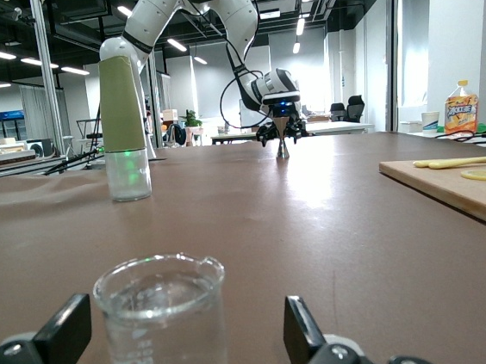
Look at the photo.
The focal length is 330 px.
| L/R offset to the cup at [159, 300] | Left by 18 mm. |
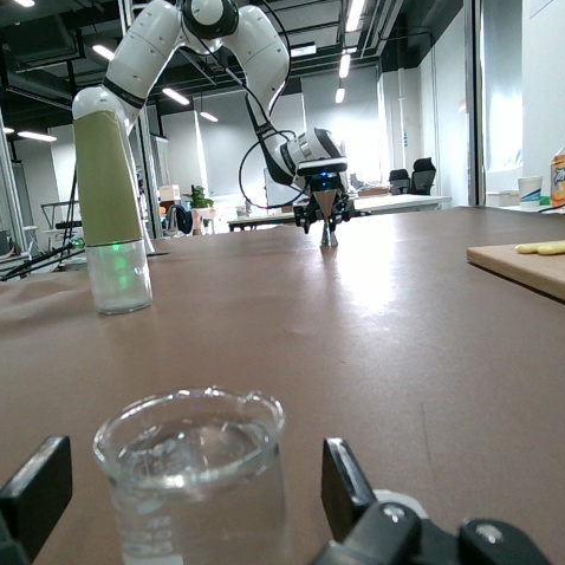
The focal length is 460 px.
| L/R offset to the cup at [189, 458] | Left by 6 mm. |
